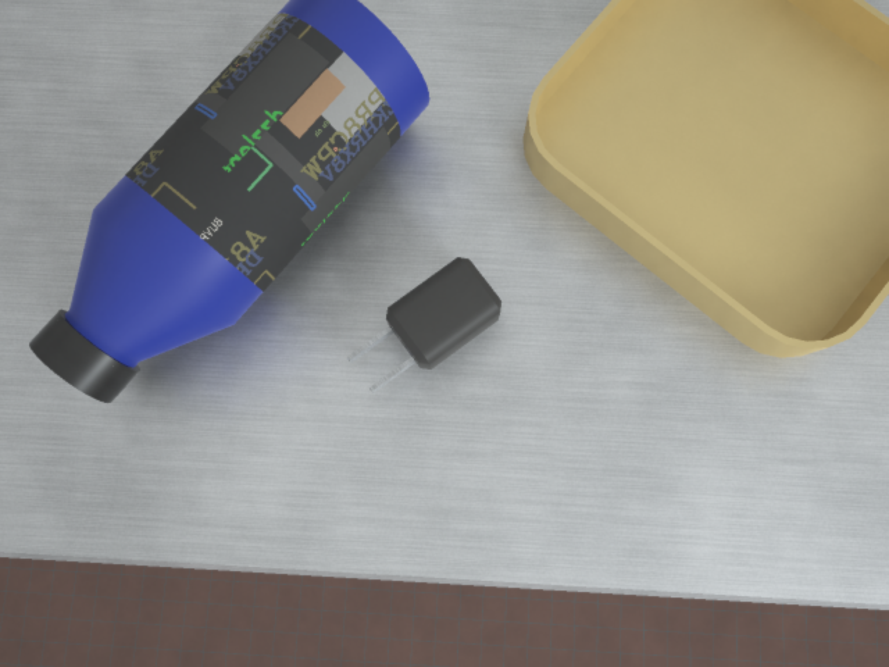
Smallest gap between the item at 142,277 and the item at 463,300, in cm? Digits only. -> 3.4
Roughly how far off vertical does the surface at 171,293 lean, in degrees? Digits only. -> 44
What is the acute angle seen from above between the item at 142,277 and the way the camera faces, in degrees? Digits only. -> 43
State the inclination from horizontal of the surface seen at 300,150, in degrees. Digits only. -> 37
